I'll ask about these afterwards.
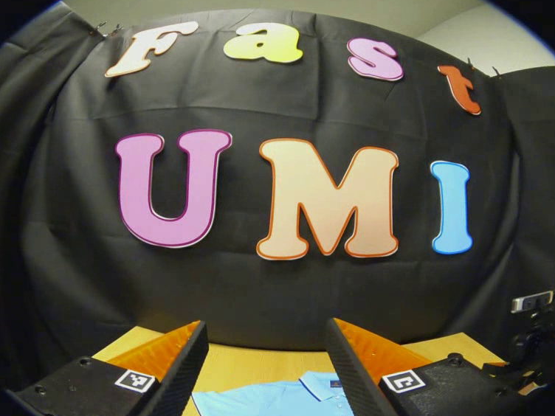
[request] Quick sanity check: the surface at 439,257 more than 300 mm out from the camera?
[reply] yes
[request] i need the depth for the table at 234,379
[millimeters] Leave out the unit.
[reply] 391
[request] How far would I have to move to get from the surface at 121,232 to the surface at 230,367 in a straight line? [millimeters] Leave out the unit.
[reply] 478
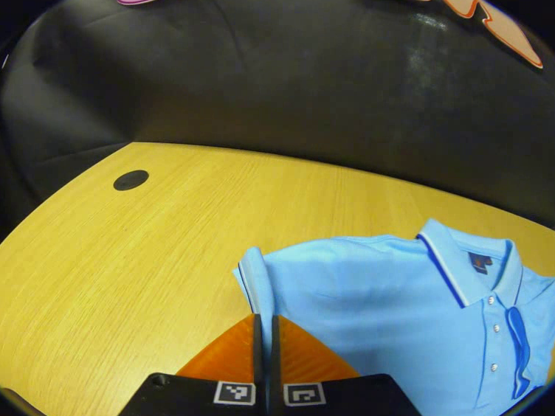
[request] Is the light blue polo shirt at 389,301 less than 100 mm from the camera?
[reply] no
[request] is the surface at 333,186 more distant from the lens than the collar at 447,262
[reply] yes
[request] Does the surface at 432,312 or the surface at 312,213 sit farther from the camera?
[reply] surface at 312,213
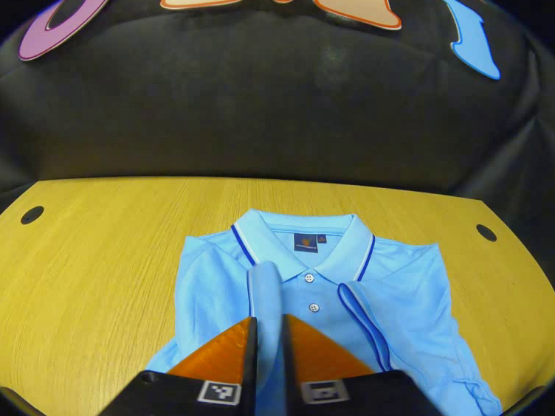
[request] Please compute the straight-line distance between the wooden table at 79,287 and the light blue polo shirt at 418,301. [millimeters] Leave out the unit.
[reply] 343
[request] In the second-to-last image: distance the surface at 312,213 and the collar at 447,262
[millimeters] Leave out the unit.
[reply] 155
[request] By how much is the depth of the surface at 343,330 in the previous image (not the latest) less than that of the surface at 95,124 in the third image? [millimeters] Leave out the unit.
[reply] 135
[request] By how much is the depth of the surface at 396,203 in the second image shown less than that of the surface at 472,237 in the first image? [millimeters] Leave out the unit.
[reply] 257
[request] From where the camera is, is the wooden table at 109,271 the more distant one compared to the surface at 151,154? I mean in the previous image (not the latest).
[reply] no
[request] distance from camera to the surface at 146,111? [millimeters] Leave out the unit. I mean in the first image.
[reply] 543
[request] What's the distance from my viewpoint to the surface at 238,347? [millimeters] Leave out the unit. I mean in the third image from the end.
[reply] 530
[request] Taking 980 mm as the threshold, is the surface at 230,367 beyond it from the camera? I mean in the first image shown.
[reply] no
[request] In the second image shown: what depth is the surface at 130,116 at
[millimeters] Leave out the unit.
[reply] 337
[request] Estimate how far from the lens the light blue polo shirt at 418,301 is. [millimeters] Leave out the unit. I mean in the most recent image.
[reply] 185
